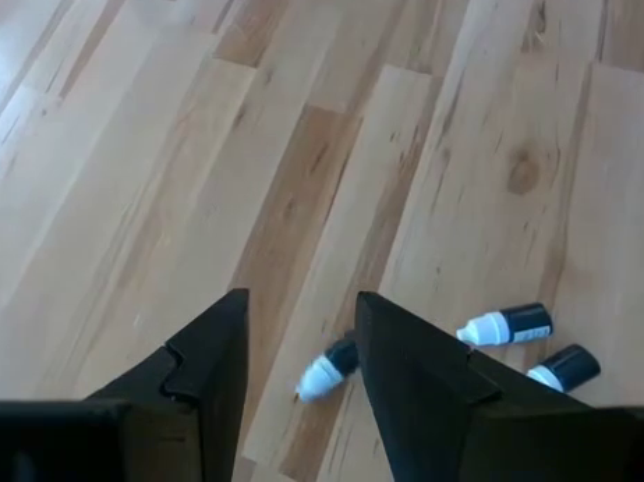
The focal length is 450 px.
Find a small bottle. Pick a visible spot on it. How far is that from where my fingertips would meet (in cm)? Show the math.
Where the fingertips would meet: pixel (311, 314), depth ≈ 11.0 cm
Small bottle: pixel (519, 323), depth ≈ 24.8 cm
Ahead = object depth - fingertip depth = 24.8 - 11.0 = 13.8 cm
Right of the fingertips ≈ 12.8 cm
Down from the fingertips ≈ 3.0 cm
Distance = √(ahead² + right² + down²) = √(13.8² + 12.8² + 3.0²) = 19.1 cm
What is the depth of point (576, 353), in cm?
24.1
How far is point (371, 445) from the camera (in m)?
0.249
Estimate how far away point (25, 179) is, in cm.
32.9
